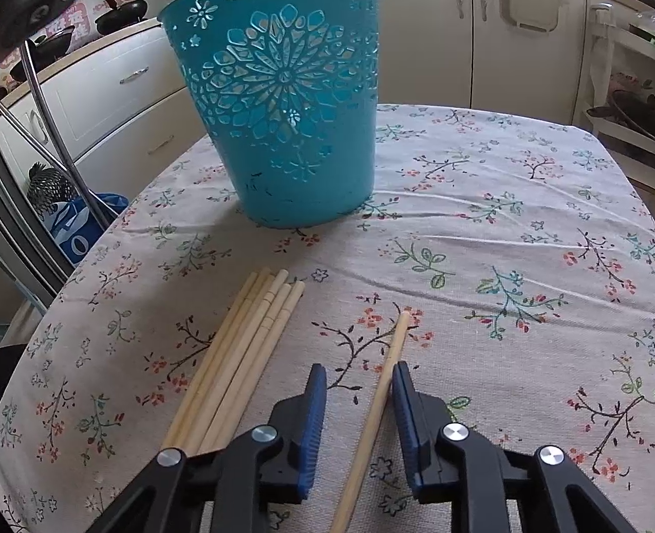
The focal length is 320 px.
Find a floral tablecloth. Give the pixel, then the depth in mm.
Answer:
[512, 261], 157 mm

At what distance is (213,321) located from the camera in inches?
6.52

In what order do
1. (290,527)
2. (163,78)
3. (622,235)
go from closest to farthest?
(290,527) → (622,235) → (163,78)

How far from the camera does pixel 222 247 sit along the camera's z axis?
21.0 cm

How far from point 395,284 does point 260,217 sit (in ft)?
0.34

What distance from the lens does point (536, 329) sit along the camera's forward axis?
4.92 inches

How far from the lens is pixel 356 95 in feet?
0.52

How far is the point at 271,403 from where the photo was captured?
0.417 ft

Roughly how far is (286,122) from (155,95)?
129.5 centimetres

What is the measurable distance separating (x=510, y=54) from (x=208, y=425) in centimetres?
115.9

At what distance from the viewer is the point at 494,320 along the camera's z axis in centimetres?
13.4

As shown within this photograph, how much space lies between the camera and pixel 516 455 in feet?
0.21

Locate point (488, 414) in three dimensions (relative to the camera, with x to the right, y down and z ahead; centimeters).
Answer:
(6.4, 5.8, 10.4)

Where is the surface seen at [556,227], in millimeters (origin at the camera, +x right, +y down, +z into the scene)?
(150, -30, 169)

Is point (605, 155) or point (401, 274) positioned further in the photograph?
point (605, 155)

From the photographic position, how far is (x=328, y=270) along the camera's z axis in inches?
6.97

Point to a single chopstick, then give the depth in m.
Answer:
(363, 446), 0.107 m

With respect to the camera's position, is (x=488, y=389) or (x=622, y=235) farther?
(x=622, y=235)

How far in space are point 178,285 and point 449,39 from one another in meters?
1.09

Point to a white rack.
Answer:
(652, 145)
